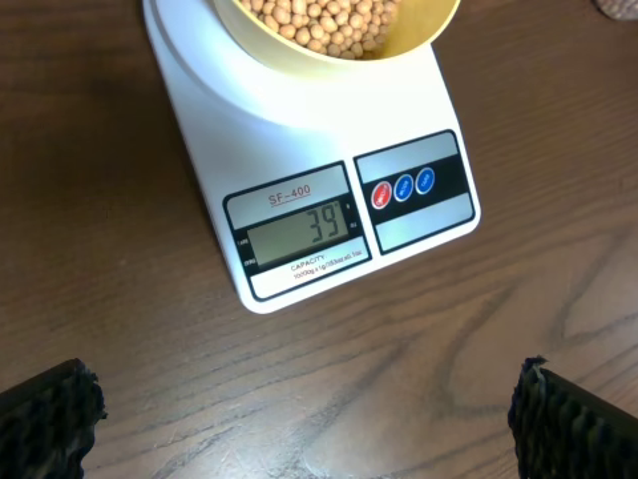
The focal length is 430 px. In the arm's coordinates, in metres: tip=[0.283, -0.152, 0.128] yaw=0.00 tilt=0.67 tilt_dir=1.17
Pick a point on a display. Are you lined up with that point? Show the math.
Display: at (305, 229)
Going straight down, the gripper lands at: (230, 341)
Offset right in the picture ≈ 0.033 m
Offset up in the picture ≈ 0.058 m
Picture right, in the arm's axes = (cos(yaw), sin(yaw)) = (cos(0.00), sin(0.00)) = (1.000, 0.000)
Picture up, in the arm's axes = (-sin(yaw), cos(yaw)) = (0.000, 1.000)
Move = offset right × picture right + offset up × picture up = 0.033 × (1.000, 0.000) + 0.058 × (0.000, 1.000) = (0.033, 0.058) m
Goal = tip + move = (0.283, -0.152) + (0.033, 0.058) = (0.316, -0.094) m
Length of the move = √(0.033² + 0.058²) = 0.067 m
Lined up (within 0.02 m)? 0.067 ≥ 0.02, so no
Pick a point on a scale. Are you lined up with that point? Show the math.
Scale: at (306, 133)
Going straight down, the gripper lands at: (230, 341)
Offset right in the picture ≈ 0.031 m
Offset up in the picture ≈ 0.106 m
Picture right, in the arm's axes = (cos(yaw), sin(yaw)) = (cos(0.00), sin(0.00)) = (1.000, 0.000)
Picture up, in the arm's axes = (-sin(yaw), cos(yaw)) = (0.000, 1.000)
Move = offset right × picture right + offset up × picture up = 0.031 × (1.000, 0.000) + 0.106 × (0.000, 1.000) = (0.031, 0.106) m
Goal = tip + move = (0.283, -0.152) + (0.031, 0.106) = (0.314, -0.046) m
Length of the move = √(0.031² + 0.106²) = 0.110 m
Lined up (within 0.02 m)? 0.110 ≥ 0.02, so no
